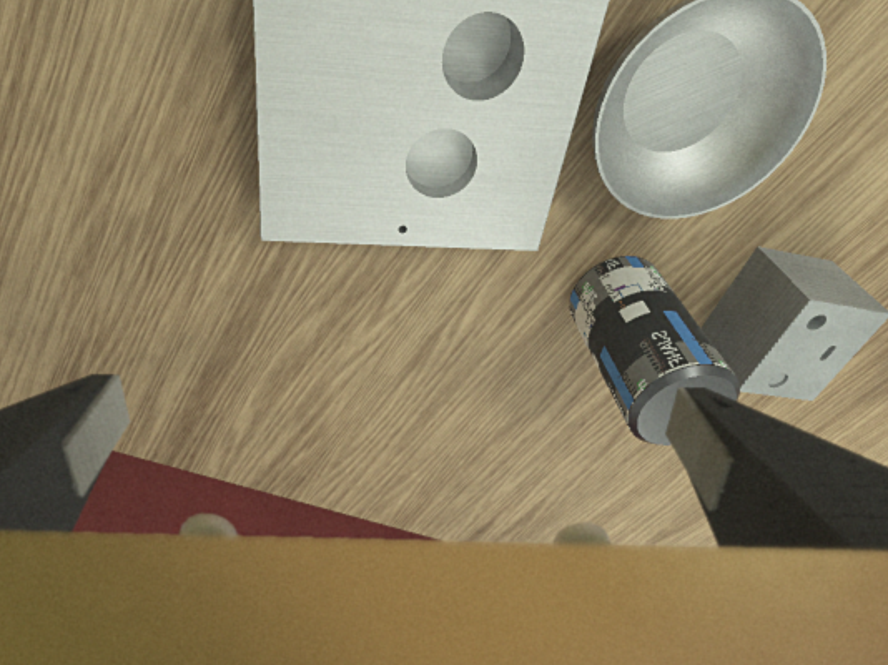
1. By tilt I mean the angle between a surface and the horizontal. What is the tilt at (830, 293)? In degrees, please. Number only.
90
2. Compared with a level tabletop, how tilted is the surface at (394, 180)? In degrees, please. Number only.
0
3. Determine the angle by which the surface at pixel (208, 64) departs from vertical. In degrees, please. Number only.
90
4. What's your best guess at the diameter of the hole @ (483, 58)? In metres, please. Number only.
0.041
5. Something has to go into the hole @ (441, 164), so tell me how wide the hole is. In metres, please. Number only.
0.040
